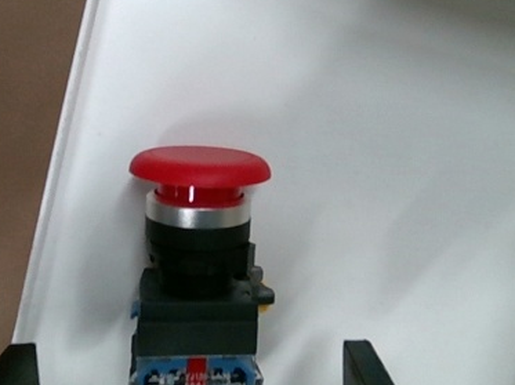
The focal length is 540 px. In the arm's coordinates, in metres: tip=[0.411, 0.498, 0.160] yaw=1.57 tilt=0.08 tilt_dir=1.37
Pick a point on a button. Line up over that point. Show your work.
Button: pixel (196, 287)
Where the gripper would land: (190, 352)
Gap right in the picture ≈ 0.002 m
Gap up in the picture ≈ 0.024 m
Picture right, in the arm's axes = (cos(yaw), sin(yaw)) = (cos(1.57), sin(1.57)) = (0.001, 1.000)
Picture up, in the arm's axes = (-sin(yaw), cos(yaw)) = (-1.000, 0.001)
Move = gap right * picture right + gap up * picture up = 0.002 * (0.001, 1.000) + 0.024 * (-1.000, 0.001) = (-0.024, 0.002) m
Target = tip + move = (0.411, 0.498) + (-0.024, 0.002) = (0.387, 0.500) m
Length of the move = sqrt((-0.024)^2 + 0.002^2) = 0.024 m
Lined up already (within 0.02 m)? 0.024 >= 0.02, so no
